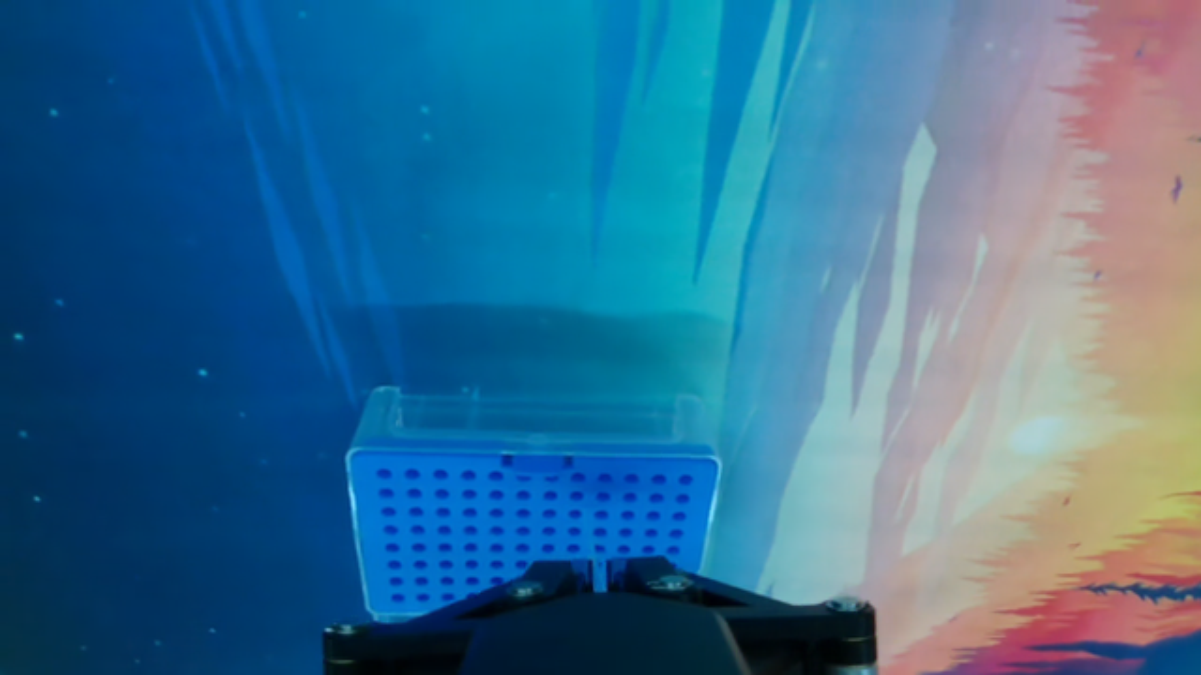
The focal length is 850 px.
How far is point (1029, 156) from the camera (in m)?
0.260
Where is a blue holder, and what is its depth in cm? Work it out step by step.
Pixel: (498, 486)
Endpoints: (351, 504), (714, 504)
Size in the image = 714 - 351 = 363 px
Physical size: about 12.3 cm
Depth = focal length * physical size / size in the image = 850 * 12.3 / 363 = 28.8 cm
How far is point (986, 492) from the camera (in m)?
0.341
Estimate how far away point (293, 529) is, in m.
0.338
